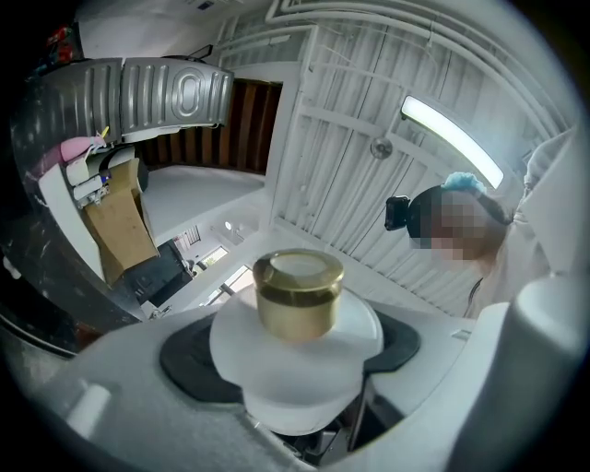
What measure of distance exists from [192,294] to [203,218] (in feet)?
3.20

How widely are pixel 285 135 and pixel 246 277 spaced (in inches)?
284.01

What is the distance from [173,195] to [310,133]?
6.081ft

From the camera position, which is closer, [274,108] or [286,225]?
[274,108]

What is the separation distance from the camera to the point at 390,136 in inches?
40.24

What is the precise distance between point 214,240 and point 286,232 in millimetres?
7183

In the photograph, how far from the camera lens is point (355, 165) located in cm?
149.5

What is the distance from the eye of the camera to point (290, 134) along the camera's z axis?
142.2cm

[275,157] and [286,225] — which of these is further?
[286,225]

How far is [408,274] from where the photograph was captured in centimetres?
177.9

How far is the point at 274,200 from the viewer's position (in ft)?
6.69

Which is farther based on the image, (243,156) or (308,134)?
(243,156)

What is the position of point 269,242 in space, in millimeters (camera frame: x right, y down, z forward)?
(-489, 153, 2705)

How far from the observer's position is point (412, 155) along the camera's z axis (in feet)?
3.54

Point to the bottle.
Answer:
(295,324)

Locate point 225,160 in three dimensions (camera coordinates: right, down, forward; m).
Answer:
(-1.045, -1.126, 1.840)

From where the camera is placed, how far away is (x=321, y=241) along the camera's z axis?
2253 mm

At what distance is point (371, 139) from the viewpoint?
4.118ft
